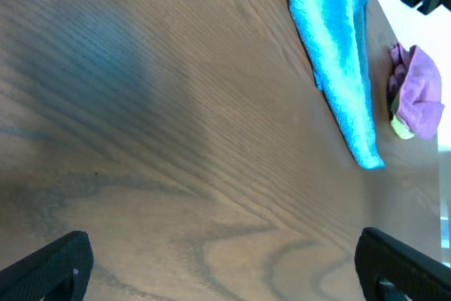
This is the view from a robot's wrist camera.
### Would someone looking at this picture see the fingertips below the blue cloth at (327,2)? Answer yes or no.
Yes.

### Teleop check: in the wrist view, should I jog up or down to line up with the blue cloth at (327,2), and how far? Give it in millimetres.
71 up

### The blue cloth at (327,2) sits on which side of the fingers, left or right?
right

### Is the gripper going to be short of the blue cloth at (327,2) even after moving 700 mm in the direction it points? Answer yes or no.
No.

